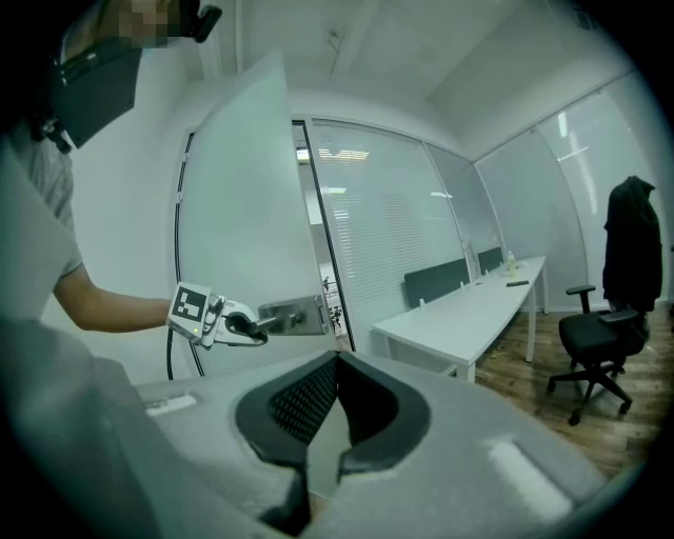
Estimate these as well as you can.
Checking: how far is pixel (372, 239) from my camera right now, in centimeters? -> 96.5 cm
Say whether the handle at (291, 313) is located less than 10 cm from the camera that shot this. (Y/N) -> N
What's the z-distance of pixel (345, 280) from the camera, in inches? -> 34.3 in
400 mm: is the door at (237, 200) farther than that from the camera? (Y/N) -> Y
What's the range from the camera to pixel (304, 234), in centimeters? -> 84.5 cm
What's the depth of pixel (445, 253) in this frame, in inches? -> 45.6 in
